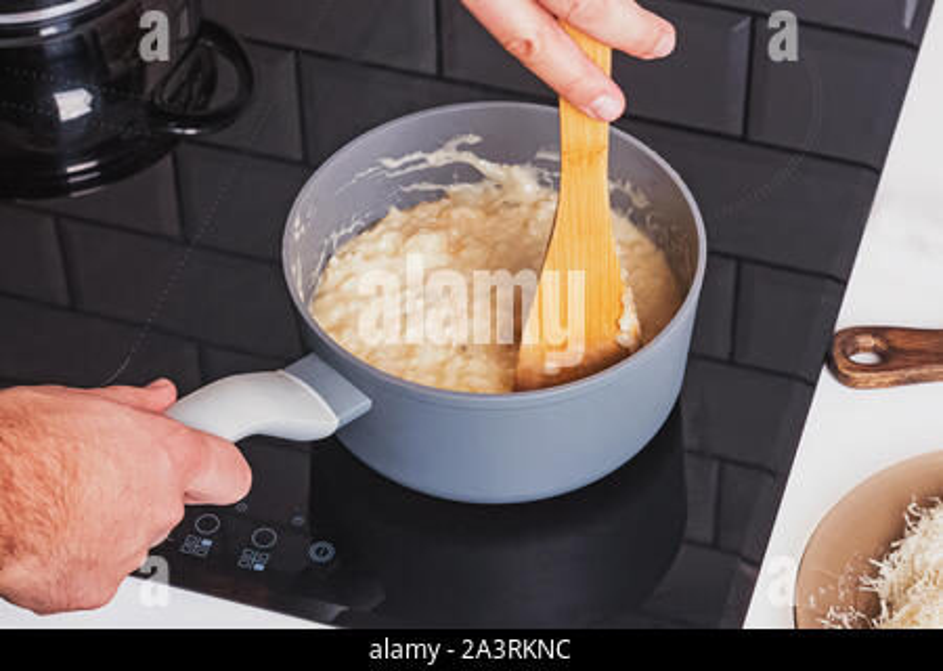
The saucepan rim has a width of 0.176 m.
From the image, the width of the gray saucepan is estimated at 0.173 m.
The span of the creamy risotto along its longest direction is 0.169 m.
